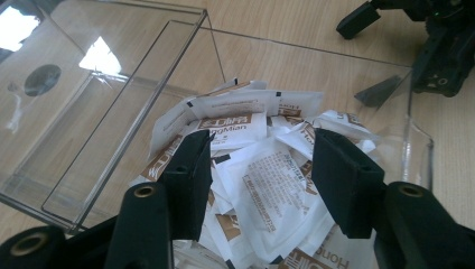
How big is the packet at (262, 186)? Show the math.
Actual size ≈ 6.2 cm
Opposite edges: (239, 150), (299, 242)
Size in pixels = √((299 − 239)² + (242 − 150)²) = 110 px
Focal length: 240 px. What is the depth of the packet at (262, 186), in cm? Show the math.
Distance = focal length × actual size ÷ size in pixels = 240 × 6.2 ÷ 110 = 13.5 cm
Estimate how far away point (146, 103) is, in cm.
13.5
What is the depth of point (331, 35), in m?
0.288
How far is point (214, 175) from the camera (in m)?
0.166
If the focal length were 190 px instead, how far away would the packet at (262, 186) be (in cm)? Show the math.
Distance = focal length × actual size ÷ size in pixels = 190 × 6.2 ÷ 110 = 10.7 cm
